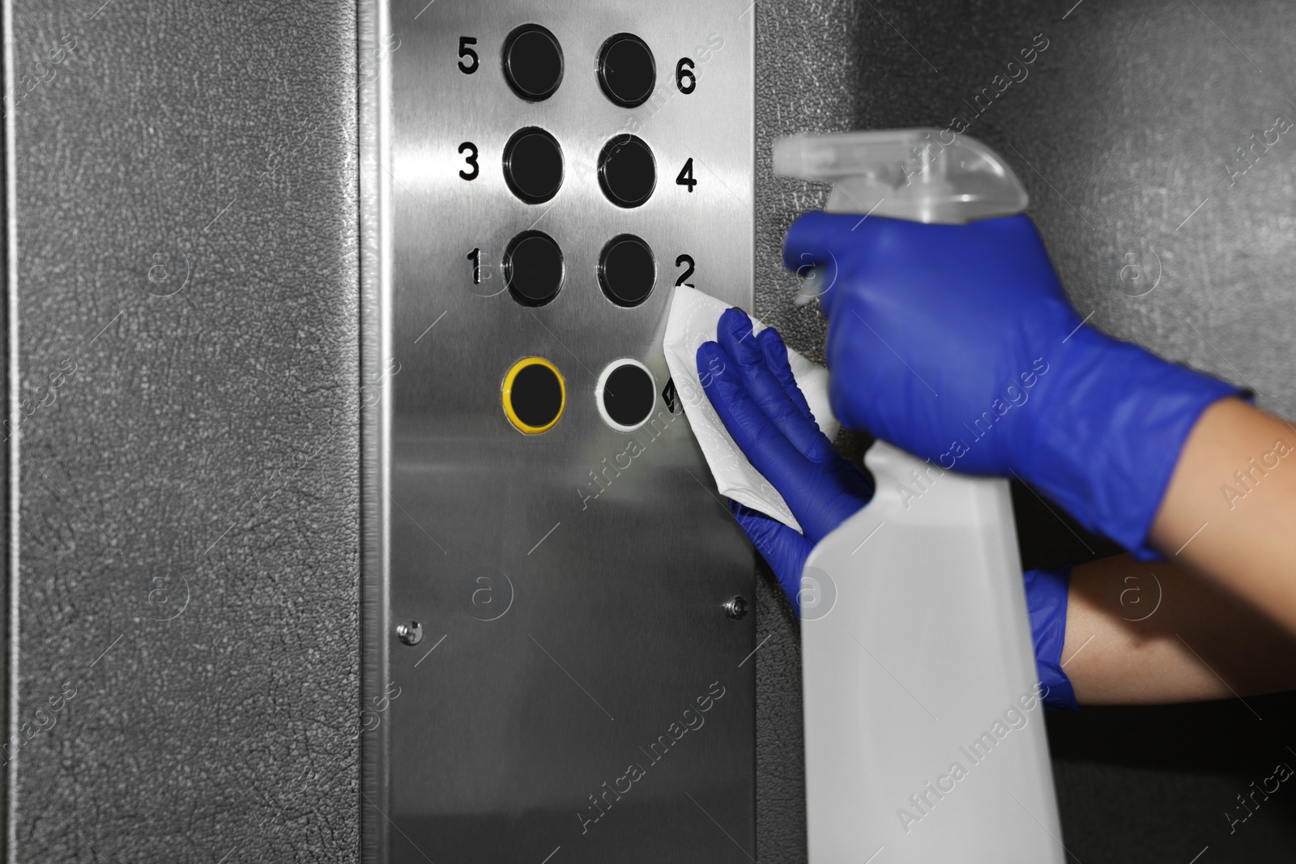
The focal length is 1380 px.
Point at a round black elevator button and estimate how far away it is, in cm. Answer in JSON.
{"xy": [533, 164], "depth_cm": 59.6}
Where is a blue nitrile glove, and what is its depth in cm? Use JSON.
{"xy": [997, 364], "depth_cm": 54.2}
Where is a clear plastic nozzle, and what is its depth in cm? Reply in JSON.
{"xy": [906, 175], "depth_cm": 55.5}
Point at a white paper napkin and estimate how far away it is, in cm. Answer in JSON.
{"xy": [704, 416], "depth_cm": 63.2}
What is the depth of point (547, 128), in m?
0.60
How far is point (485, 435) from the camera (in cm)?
58.7
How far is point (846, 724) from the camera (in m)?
0.58
